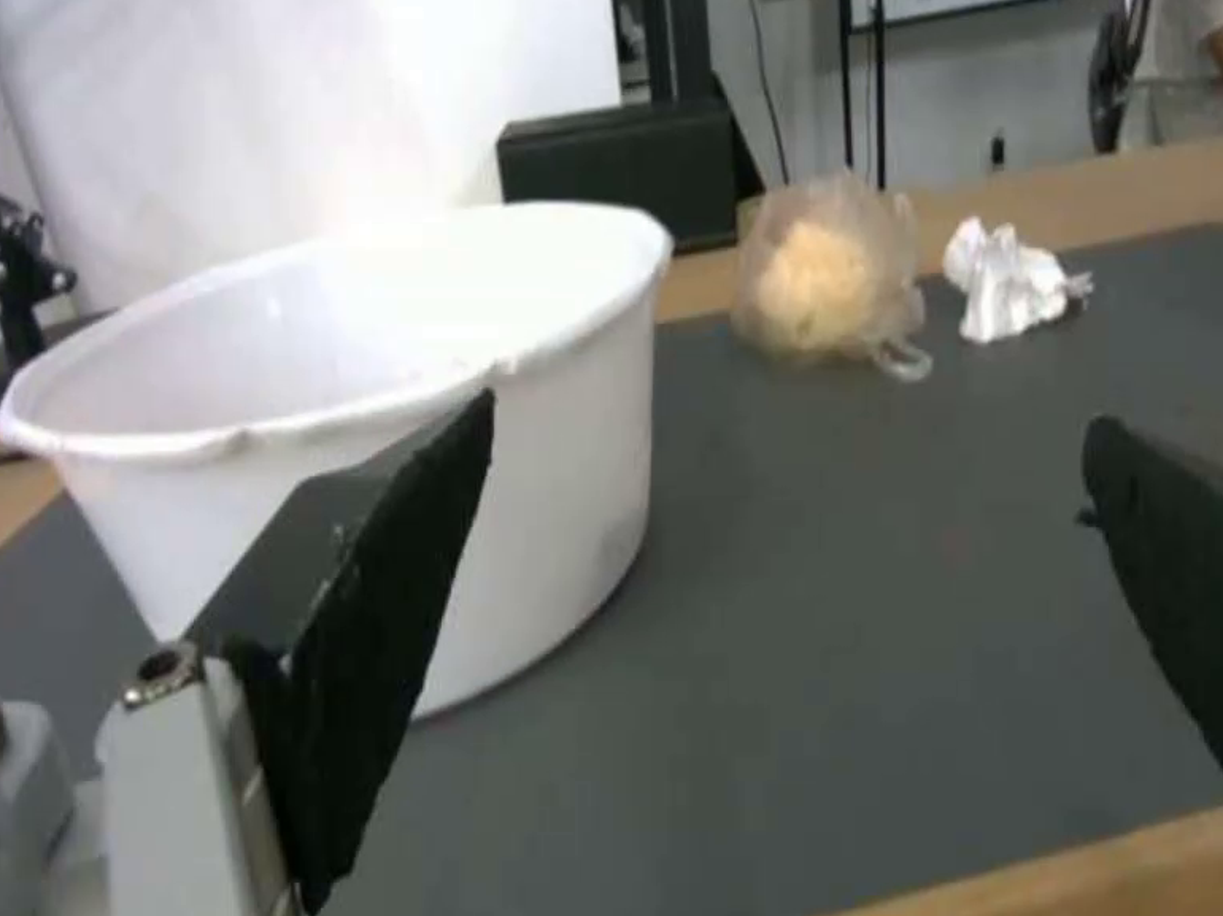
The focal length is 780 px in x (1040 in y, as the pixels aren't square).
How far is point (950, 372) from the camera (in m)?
0.423
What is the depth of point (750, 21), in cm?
303.5
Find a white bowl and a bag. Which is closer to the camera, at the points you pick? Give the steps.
White bowl: pixel (275, 369), depth ~ 35.8 cm
Bag: pixel (831, 253), depth ~ 43.5 cm
Compare the depths: 35.8 < 43.5
Closer to the camera: white bowl
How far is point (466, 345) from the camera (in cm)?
39.2
